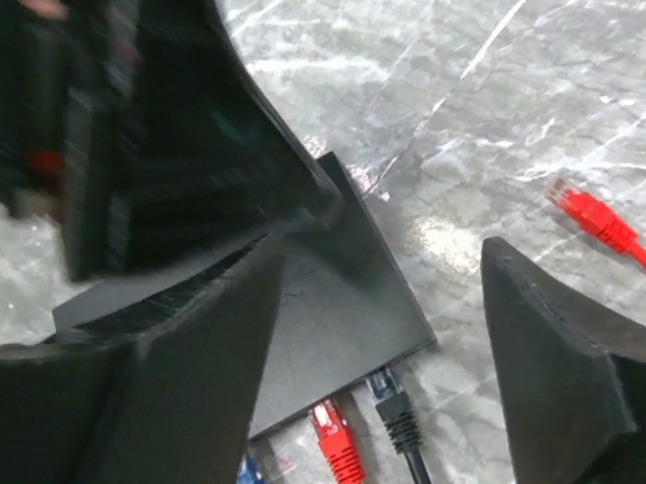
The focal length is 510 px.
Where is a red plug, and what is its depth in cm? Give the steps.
Pixel: (337, 444)
Edges: (325, 455), (354, 446)
Size in pixels = √((354 - 325)² + (455 - 446)²) = 30 px
Real size ≈ 1.3 cm
Depth = focal length × real size / size in pixels = 510 × 1.3 / 30 = 22.1 cm
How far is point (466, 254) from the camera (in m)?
0.244
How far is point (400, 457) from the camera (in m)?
0.221
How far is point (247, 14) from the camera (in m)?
0.317
